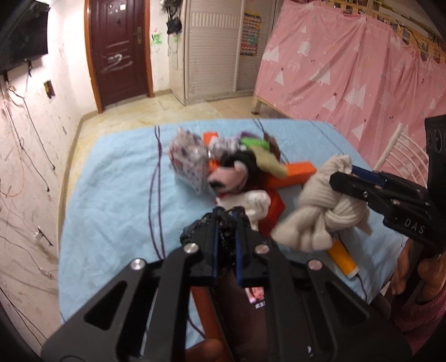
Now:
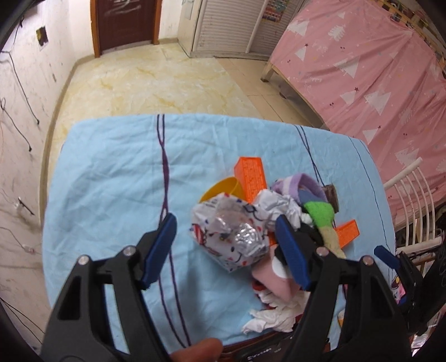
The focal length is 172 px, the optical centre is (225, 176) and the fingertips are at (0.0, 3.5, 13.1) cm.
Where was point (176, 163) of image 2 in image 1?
[166, 145]
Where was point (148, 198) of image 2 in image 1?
[148, 162]
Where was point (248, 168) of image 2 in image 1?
[207, 136]
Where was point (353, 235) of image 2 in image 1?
[308, 169]
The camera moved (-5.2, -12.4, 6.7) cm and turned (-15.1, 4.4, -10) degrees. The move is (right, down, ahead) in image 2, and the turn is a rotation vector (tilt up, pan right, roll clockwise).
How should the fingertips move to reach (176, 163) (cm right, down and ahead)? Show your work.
In image 1: (166, 145)
Lens distortion: small
Without the rotation = (166, 145) rotated by (15.1, -4.4, 10) degrees = (156, 80)
Parallax in y = 80 − 163 = -83 px
Pixels from centre = 80 − 176 = -96 px
Depth = (focal length × move down − pixels from centre × move ahead) / parallax = (172 × (-12.4) − (-96) × 6.7) / (-83) = (-2132.8 − (-643.2)) / (-83) = -1489.6 / (-83) = 17.9 cm
Right of the camera ≈ -5.3 cm
Down from the camera ≈ -1.4 cm
From the fingertips = (right, down, depth) − fingertips = (-5.3, -1.4, 17.9) − (0.0, 3.5, 13.1) = (-5.3, -4.9, 4.8) cm
Would the fingertips close on that exact spot? no
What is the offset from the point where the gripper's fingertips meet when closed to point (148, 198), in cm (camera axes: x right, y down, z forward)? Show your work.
In image 1: (148, 162)
Lens distortion: small
Without the rotation = (148, 162) rotated by (15.1, -4.4, 10) degrees = (134, 96)
Parallax in y = 96 − 198 = -102 px
Pixels from centre = 96 − 176 = -80 px
Depth = (focal length × move down − pixels from centre × move ahead) / parallax = (172 × (-12.4) − (-80) × 6.7) / (-102) = (-2132.8 − (-536)) / (-102) = -1596.8 / (-102) = 15.7 cm
Right of the camera ≈ -7.6 cm
Down from the camera ≈ 2.2 cm
From the fingertips = (right, down, depth) − fingertips = (-7.6, 2.2, 15.7) − (0.0, 3.5, 13.1) = (-7.6, -1.3, 2.6) cm
Would the fingertips close on that exact spot? no
